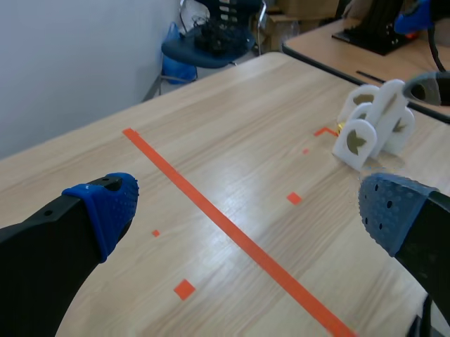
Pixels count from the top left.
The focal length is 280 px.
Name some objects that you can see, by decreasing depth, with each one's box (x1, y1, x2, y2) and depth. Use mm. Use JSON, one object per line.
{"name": "cardboard box", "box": [252, 14, 320, 53], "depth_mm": 2294}
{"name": "blue plastic bag", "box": [162, 22, 196, 84], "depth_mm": 2002}
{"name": "blue chair", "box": [160, 0, 266, 95], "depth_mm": 1758}

